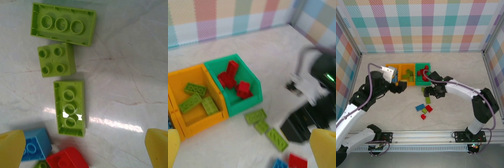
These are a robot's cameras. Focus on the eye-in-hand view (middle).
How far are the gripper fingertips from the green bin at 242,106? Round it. 30 cm
